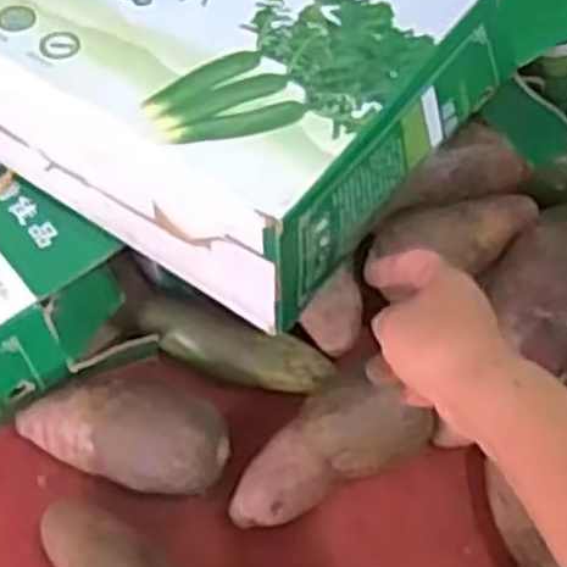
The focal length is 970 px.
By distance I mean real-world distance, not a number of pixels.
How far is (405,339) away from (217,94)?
22.3 centimetres

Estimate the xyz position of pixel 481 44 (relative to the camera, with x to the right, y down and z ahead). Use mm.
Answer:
(139, -169, 679)

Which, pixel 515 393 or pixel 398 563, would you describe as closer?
pixel 515 393

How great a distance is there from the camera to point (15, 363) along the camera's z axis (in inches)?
28.49

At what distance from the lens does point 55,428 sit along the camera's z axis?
2.463ft

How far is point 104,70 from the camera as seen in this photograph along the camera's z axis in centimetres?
63.2

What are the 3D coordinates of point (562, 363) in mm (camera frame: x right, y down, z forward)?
(206, 59, 728)

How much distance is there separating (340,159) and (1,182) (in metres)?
0.308

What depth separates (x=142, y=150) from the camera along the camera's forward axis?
61.8 centimetres

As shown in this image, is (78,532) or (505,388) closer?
(505,388)

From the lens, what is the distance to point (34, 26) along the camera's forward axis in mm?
655

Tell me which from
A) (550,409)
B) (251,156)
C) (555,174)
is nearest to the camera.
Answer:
(550,409)

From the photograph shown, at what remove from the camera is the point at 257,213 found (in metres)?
0.575

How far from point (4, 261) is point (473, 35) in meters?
0.381

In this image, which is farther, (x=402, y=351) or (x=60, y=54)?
(x=60, y=54)

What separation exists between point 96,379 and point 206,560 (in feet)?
0.550

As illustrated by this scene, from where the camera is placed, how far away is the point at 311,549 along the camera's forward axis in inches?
28.95

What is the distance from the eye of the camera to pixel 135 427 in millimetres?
727

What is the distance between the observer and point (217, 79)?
24.93 inches

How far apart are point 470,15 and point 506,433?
347 mm

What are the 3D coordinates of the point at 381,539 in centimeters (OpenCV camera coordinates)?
(7.2, 18.9, 73.3)

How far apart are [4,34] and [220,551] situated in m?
0.411

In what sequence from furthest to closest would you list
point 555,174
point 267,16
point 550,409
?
1. point 555,174
2. point 267,16
3. point 550,409
